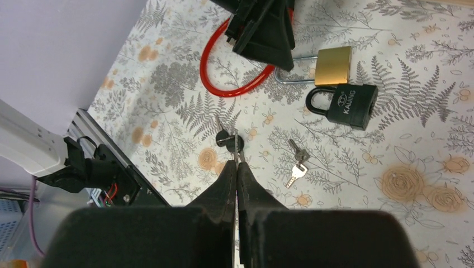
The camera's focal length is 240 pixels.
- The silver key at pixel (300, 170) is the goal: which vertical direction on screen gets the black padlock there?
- down
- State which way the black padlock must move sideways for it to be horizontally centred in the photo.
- left
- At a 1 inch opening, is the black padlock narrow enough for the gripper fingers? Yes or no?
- no
